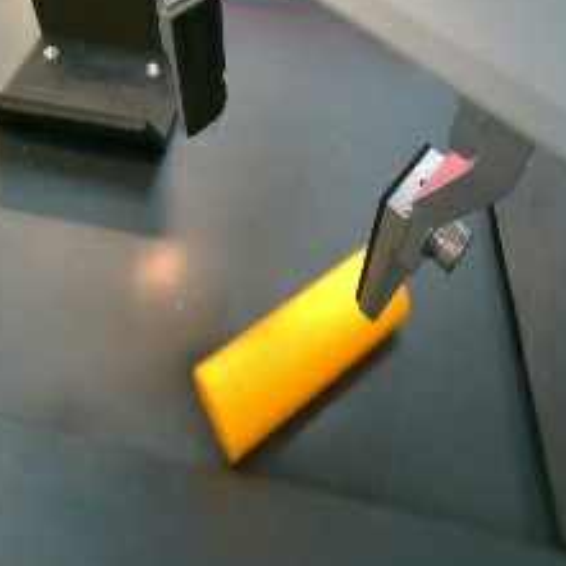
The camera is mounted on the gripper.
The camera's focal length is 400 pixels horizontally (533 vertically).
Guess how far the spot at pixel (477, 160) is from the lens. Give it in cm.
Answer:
In camera coordinates, the spot at pixel (477, 160) has a depth of 9 centimetres.
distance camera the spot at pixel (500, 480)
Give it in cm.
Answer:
The spot at pixel (500, 480) is at a depth of 18 centimetres.
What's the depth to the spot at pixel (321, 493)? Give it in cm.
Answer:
The spot at pixel (321, 493) appears at a camera distance of 16 centimetres.
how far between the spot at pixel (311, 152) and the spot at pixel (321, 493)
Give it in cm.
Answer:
A straight line from the spot at pixel (311, 152) to the spot at pixel (321, 493) would be 16 centimetres long.
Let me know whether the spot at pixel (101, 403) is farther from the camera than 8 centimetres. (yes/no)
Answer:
Yes
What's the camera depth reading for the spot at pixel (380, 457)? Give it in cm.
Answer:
Looking through the camera, the spot at pixel (380, 457) is about 18 centimetres away.
